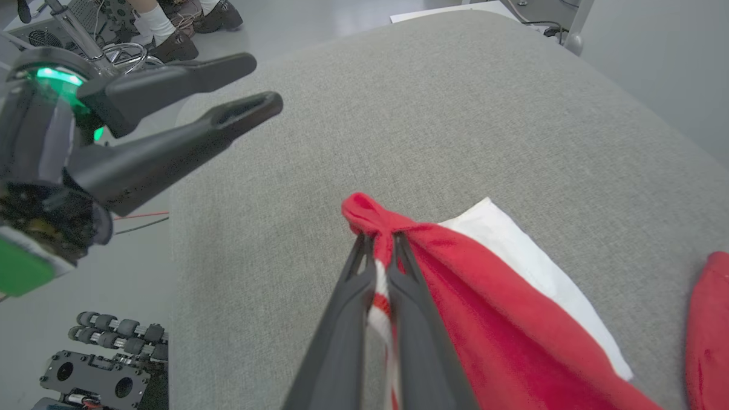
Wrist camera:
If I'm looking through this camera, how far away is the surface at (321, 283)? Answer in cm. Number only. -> 22.0
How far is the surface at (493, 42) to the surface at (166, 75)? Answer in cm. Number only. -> 37.1
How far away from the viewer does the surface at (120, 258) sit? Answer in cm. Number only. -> 75.3
